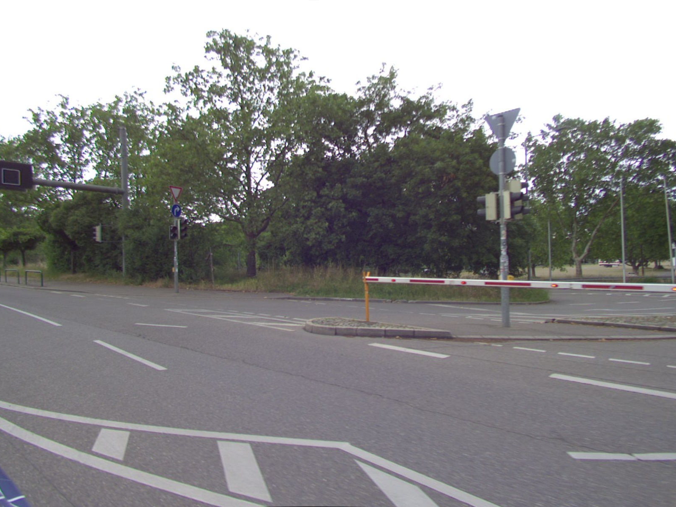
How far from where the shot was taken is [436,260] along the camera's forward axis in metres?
19.7

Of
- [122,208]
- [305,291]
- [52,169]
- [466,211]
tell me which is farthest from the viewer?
[52,169]

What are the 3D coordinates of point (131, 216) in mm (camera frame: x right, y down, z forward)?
(-12064, -2089, 23982)

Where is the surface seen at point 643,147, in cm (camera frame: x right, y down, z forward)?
(2443, -829, 3516)

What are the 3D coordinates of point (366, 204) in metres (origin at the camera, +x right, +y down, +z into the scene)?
(1.36, -2.35, 21.05)

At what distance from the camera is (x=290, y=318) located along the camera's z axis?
36.9 ft

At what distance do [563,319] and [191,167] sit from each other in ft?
55.4

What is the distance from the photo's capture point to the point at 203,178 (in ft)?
63.0

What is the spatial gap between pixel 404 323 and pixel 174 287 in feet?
45.9

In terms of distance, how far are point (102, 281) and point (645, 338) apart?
26164 mm

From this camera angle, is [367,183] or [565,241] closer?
[367,183]

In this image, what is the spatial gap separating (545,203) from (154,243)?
32.1 meters

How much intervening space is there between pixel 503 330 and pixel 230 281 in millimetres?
16181

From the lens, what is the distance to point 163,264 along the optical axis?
2223 centimetres

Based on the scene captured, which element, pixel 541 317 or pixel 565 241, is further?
pixel 565 241

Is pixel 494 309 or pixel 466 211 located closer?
pixel 494 309

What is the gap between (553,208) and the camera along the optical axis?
126 feet

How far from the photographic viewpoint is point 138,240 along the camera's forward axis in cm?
2218

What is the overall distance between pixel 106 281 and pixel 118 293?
7007 millimetres

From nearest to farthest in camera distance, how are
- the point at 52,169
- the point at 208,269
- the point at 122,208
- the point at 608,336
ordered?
the point at 608,336 → the point at 208,269 → the point at 122,208 → the point at 52,169

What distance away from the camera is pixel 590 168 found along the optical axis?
35.4 m

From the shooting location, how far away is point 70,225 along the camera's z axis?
25.0m

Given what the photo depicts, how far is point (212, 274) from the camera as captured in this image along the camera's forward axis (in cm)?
2028
